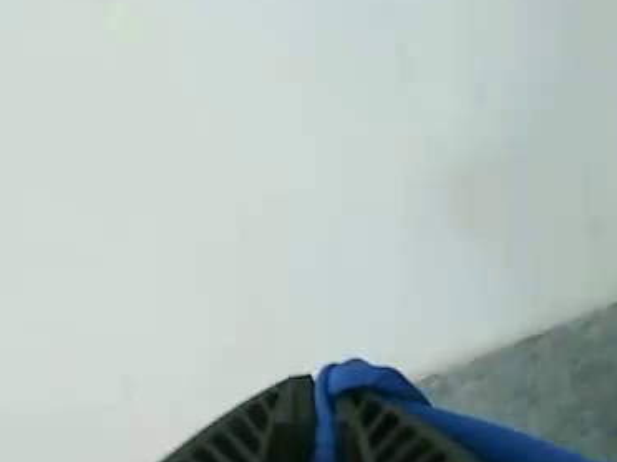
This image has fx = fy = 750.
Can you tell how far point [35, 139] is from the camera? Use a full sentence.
The scene depth at point [35, 139] is 26.3cm.
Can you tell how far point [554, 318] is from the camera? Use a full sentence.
The scene depth at point [554, 318] is 33.9cm.
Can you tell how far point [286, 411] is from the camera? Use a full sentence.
The scene depth at point [286, 411] is 12.0cm.
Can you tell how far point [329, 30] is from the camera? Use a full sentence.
The scene depth at point [329, 30] is 25.1cm.
